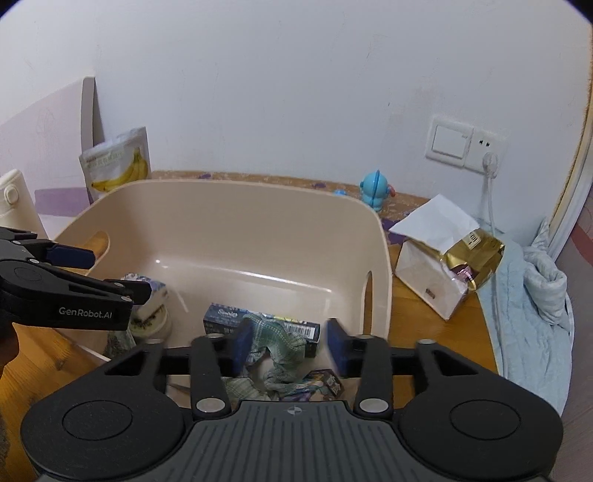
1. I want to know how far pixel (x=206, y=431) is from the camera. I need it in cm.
~4.7 cm
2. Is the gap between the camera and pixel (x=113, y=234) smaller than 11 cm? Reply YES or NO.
NO
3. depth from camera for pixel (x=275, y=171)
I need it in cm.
~55.9 cm
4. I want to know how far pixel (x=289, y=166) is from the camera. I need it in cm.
~54.6 cm
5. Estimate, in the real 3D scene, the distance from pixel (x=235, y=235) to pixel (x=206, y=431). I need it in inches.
~10.7 in
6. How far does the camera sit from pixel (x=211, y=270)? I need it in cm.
~33.3 cm
